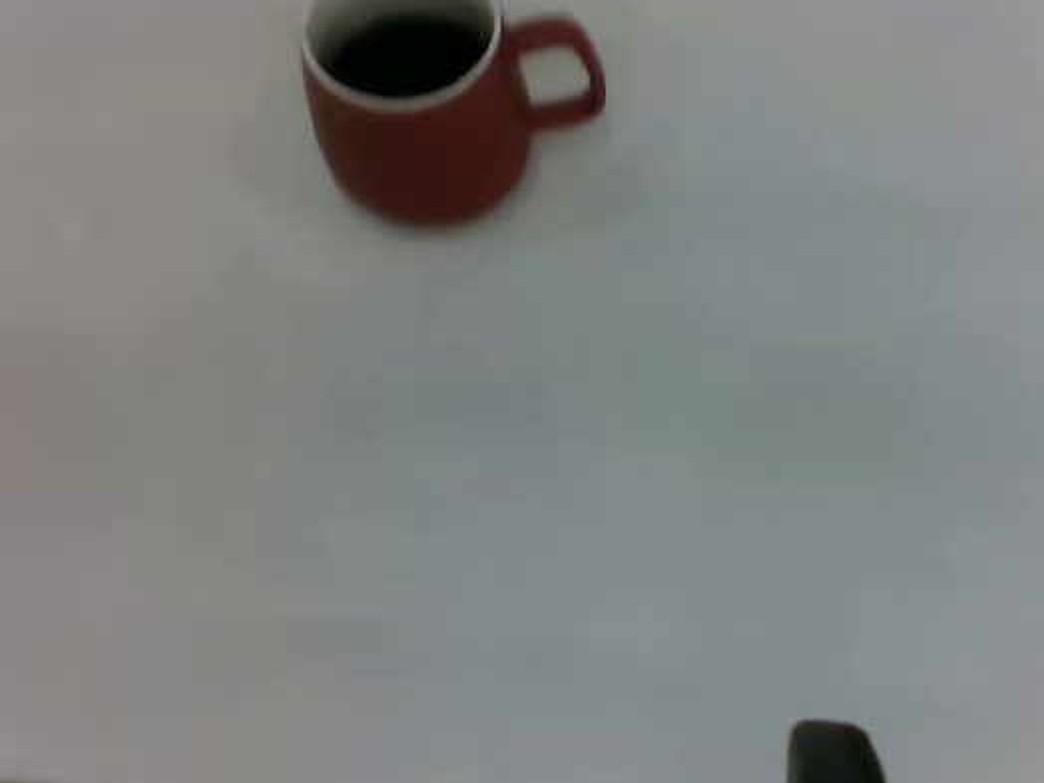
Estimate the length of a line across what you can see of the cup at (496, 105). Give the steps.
Real size ~ 14.3 cm
Edge pixels: (307, 105), (604, 105)
Size in the image = 604 - 307 = 297 px
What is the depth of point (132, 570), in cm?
50.4
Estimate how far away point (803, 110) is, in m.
0.595
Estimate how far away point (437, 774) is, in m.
0.477
